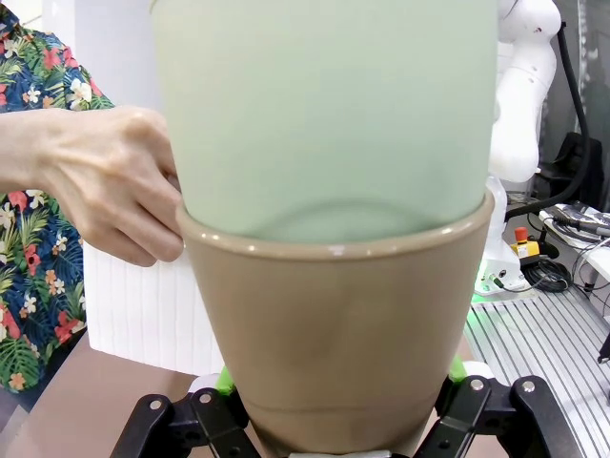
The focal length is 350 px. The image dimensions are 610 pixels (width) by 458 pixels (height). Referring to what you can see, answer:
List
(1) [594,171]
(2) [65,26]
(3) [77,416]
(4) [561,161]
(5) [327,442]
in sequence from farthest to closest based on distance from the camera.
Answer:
(4) [561,161] → (1) [594,171] → (2) [65,26] → (3) [77,416] → (5) [327,442]

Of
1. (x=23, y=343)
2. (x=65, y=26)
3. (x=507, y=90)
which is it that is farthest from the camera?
(x=65, y=26)

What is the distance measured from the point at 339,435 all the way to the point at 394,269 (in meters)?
0.057

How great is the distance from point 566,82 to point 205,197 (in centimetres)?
397.1

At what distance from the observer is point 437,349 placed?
8.1 cm

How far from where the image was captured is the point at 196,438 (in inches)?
3.52

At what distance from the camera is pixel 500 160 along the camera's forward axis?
2.030ft

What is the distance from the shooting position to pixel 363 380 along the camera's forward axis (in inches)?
3.02

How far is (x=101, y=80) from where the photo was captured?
160.6 centimetres

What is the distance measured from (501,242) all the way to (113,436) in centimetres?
88.5

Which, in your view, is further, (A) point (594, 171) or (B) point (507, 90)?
(A) point (594, 171)

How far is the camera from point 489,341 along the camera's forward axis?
637 millimetres

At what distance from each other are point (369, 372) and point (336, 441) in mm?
32

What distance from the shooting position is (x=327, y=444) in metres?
0.090

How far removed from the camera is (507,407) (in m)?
0.079

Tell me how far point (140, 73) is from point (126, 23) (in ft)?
1.289

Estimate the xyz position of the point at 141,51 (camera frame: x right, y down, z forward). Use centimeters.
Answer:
(-115.0, -128.5, 199.5)

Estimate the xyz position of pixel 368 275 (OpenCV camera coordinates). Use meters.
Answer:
(0.012, 0.008, 0.063)

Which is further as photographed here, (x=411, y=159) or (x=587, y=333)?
(x=587, y=333)

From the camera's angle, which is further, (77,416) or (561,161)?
(561,161)

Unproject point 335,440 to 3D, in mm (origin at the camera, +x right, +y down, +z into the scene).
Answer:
(9, 60, 89)

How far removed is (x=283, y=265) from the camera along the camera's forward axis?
0.064 meters

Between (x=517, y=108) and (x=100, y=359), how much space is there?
2.890ft
